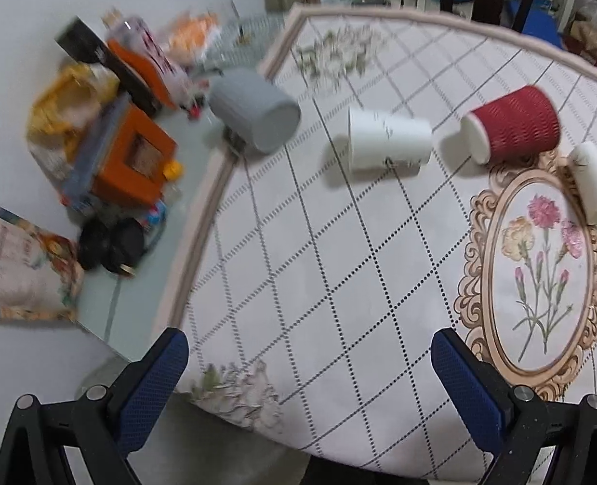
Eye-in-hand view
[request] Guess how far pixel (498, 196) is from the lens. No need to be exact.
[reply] 0.28 metres.
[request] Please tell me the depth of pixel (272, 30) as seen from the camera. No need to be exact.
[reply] 0.44 metres.
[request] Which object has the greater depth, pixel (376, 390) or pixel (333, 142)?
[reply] Pixel (333, 142).
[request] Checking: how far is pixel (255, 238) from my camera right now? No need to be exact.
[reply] 0.35 metres.
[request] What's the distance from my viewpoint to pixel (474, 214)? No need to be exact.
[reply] 0.29 metres.
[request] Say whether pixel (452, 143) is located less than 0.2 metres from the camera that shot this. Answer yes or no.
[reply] No.
